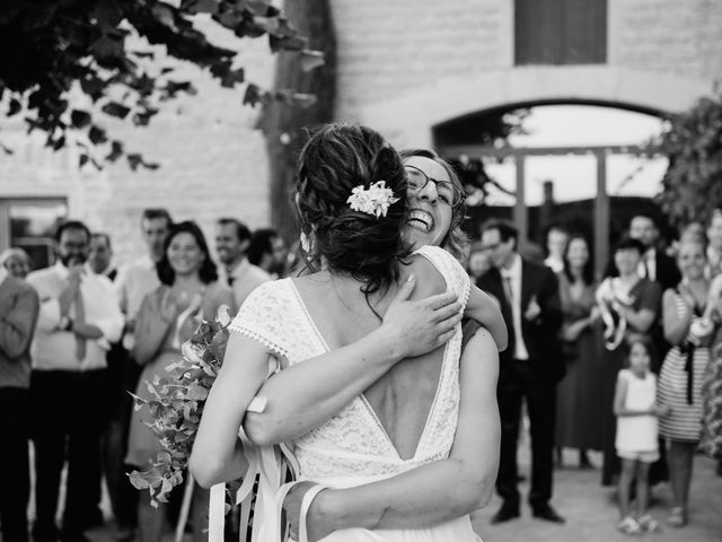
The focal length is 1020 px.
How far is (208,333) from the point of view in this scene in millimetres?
2666

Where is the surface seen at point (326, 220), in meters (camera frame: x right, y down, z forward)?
(-0.07, -0.11, 2.16)

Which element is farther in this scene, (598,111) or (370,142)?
(598,111)

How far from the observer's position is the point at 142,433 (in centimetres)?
528

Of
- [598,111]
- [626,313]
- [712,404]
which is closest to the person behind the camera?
[712,404]

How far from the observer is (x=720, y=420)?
5723 millimetres

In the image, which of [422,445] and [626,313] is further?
[626,313]

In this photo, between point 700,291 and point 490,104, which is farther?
point 490,104

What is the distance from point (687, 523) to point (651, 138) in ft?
17.0

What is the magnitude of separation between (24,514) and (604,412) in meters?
4.35

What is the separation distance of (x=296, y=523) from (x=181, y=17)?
10.5 ft

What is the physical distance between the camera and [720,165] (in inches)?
354

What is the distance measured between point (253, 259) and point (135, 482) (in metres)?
4.67

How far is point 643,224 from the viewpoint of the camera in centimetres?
820

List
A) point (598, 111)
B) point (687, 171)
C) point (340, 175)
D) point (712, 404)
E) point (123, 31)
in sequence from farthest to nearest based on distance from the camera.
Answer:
point (598, 111) → point (687, 171) → point (712, 404) → point (123, 31) → point (340, 175)

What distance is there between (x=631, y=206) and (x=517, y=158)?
139 cm

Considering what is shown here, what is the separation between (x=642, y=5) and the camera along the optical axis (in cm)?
1083

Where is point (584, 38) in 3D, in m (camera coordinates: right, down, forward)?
(2.43, -2.52, 11.05)

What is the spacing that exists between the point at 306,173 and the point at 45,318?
4.21 m

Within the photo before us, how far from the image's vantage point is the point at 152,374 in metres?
5.28

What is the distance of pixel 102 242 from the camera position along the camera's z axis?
27.3ft

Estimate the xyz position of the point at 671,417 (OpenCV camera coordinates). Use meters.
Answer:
(1.96, 0.92, 6.40)

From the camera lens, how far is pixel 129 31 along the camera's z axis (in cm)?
477
